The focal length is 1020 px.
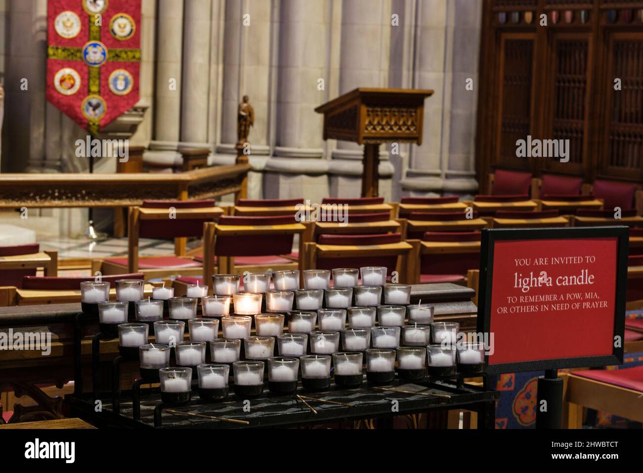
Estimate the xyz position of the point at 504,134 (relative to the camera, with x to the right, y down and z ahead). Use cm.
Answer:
(224, -124, 1245)

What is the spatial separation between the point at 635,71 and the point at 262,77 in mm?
4247

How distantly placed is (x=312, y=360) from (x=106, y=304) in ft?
1.98

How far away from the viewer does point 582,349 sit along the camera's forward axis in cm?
295

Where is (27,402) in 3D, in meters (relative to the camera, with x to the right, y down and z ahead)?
(-1.28, 0.72, 4.42)

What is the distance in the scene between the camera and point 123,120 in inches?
467

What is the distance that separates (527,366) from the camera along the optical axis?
2865 mm

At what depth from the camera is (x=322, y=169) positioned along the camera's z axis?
1185 cm

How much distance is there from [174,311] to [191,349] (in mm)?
328

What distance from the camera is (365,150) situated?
9.08 metres

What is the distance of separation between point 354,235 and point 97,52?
18.3ft

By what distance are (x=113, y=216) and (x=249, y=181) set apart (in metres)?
1.63

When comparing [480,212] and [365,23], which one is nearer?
[480,212]

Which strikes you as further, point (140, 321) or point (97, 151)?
point (97, 151)

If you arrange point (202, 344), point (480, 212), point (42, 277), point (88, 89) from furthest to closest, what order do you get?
point (88, 89) > point (480, 212) > point (42, 277) > point (202, 344)

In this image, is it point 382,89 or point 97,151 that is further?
point 97,151

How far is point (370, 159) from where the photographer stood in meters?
9.09

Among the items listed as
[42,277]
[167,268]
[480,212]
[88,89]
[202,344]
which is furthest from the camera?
[88,89]

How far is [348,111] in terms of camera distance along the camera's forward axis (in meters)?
8.98

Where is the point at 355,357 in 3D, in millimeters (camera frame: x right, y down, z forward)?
(93, 332, 2779)

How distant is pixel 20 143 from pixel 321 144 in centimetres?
346

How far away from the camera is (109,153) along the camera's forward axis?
11773mm

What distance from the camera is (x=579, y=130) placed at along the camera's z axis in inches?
457
